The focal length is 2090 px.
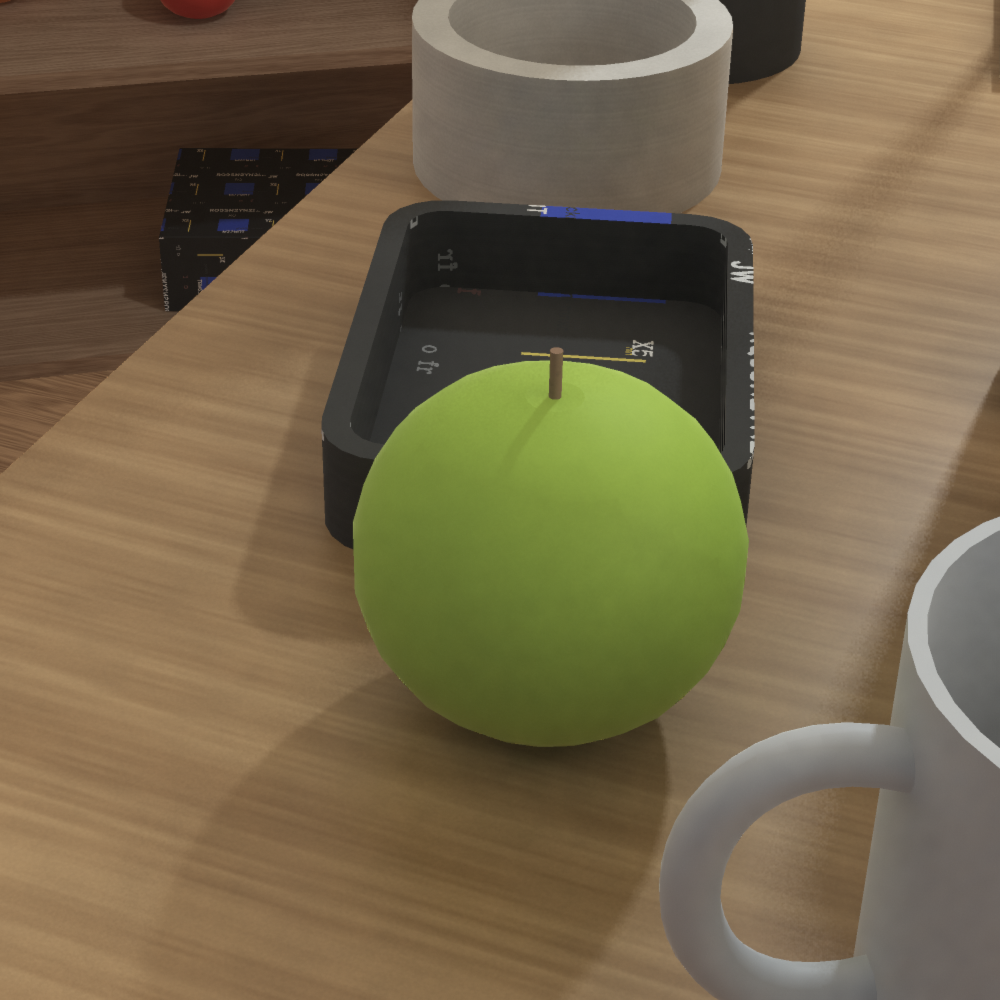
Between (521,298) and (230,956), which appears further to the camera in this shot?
(521,298)

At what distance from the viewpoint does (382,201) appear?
0.64 metres

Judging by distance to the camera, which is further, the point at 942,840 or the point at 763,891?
the point at 763,891

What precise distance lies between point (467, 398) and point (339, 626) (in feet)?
0.26

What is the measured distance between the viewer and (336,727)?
0.43 metres

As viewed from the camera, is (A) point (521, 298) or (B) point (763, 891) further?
(A) point (521, 298)

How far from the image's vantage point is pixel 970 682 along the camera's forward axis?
0.36 meters

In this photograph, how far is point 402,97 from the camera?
7.121ft

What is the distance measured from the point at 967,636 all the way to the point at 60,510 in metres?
0.24

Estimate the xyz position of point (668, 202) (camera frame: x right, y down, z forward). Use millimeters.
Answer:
(51, -90, 630)

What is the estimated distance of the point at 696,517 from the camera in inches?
15.60

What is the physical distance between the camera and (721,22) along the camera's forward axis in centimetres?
63.6

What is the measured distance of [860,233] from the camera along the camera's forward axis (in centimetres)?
62.6

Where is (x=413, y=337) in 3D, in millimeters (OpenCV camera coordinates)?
(-23, -44, 564)

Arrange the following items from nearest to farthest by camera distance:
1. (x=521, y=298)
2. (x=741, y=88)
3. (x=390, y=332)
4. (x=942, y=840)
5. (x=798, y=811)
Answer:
(x=942, y=840), (x=798, y=811), (x=390, y=332), (x=521, y=298), (x=741, y=88)

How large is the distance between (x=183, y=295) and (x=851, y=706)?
157.8 centimetres

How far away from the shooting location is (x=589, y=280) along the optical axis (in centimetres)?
58.3

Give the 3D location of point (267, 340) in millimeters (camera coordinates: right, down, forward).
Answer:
(-63, -43, 568)

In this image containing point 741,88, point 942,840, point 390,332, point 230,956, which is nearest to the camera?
point 942,840

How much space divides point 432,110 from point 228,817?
284 millimetres

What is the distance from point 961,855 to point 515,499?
0.12 metres

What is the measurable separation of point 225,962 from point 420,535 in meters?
0.09

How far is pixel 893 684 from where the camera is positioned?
1.474ft
